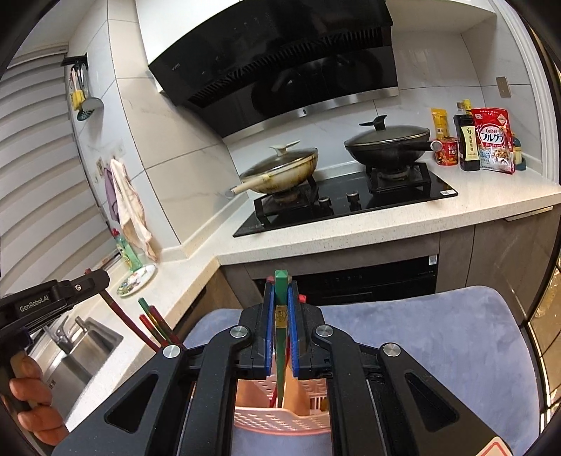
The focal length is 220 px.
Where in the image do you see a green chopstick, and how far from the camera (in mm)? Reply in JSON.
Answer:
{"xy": [281, 330], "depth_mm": 121}

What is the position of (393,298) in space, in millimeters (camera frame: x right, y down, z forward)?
(355, 199, 607)

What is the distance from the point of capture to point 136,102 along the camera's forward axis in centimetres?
55.5

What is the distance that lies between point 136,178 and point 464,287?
1186mm

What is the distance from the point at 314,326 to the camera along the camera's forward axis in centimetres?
8.5

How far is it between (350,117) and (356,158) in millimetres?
347

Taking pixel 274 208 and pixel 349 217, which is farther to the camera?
pixel 274 208

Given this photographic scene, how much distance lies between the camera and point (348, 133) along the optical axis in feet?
3.005

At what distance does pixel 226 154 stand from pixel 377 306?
103.5 centimetres

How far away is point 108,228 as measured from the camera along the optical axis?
83.1 cm

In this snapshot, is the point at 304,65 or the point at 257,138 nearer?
the point at 304,65

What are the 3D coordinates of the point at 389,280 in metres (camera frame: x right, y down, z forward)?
(0.318, 0.134, 0.582)

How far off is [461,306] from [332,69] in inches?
35.04

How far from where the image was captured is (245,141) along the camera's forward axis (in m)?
1.067

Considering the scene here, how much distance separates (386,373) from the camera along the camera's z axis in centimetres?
5.5

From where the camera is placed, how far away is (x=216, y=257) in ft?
2.257

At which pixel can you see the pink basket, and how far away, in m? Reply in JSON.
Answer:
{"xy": [281, 421], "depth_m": 0.170}

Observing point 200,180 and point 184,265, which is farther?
point 200,180

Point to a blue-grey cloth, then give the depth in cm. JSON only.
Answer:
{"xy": [438, 333], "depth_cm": 26.3}

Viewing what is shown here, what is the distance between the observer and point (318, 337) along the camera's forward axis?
0.075 meters
